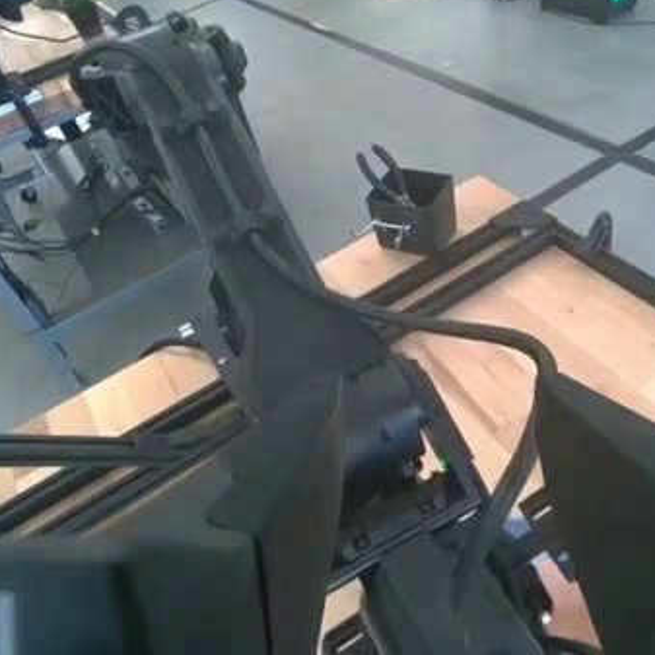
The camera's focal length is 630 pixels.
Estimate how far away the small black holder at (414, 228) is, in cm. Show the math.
Actual size ~ 10.7 cm
Edge pixels: (370, 211), (453, 211)
Size in pixels = 453 - 370 = 83 px
Depth = focal length * actual size / size in pixels = 630 * 10.7 / 83 = 81.2 cm
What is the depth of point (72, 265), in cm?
208.5
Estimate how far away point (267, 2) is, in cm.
455.5
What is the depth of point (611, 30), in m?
3.378
